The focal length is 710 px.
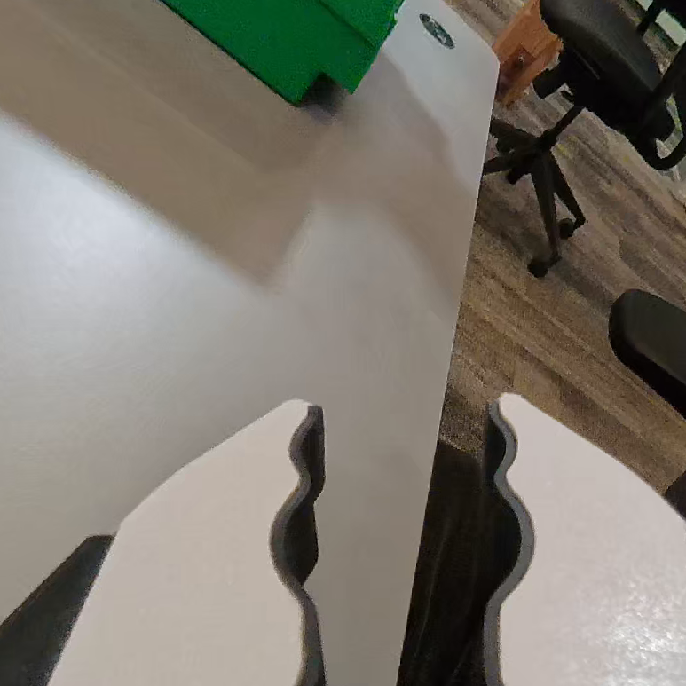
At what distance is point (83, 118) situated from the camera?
0.294 metres

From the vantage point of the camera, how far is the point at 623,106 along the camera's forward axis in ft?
6.481

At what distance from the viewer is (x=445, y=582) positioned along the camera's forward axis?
0.959 ft

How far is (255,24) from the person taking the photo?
374 millimetres

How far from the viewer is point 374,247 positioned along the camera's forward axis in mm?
358
